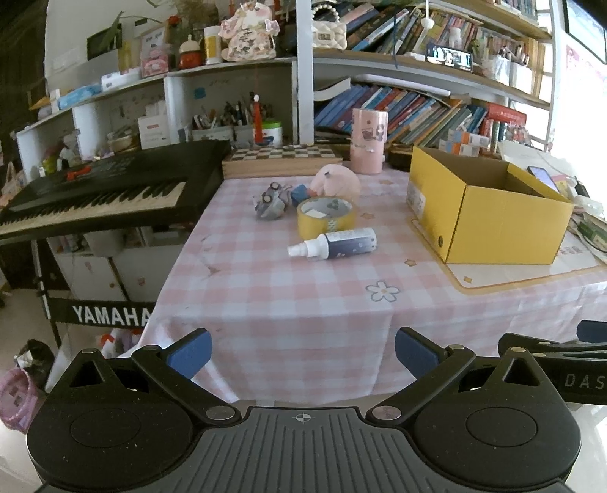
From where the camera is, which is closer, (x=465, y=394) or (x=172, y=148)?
(x=465, y=394)

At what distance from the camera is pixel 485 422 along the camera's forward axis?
0.158ft

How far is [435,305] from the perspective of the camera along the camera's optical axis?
0.989ft

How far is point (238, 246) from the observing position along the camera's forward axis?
40.4cm

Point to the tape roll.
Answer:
[326, 217]

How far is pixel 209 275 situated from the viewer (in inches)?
13.78

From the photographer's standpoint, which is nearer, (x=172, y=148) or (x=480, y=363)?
(x=480, y=363)

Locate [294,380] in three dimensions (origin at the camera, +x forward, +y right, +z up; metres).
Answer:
(0.362, -0.014, -0.162)

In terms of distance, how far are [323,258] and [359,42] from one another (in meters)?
0.695

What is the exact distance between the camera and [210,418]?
0.186 feet

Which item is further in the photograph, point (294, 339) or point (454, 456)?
point (294, 339)

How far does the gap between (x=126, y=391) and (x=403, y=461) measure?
0.070 metres

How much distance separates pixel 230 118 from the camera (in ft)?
2.789

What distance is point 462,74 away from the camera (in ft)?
2.070

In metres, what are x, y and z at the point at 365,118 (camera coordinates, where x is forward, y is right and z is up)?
(0.603, 0.144, 0.339)

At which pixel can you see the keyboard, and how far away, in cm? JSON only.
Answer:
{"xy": [110, 190], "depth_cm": 58.9}

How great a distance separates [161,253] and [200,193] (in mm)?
595

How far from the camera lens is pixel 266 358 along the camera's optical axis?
33.0cm

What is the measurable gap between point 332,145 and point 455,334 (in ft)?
2.071
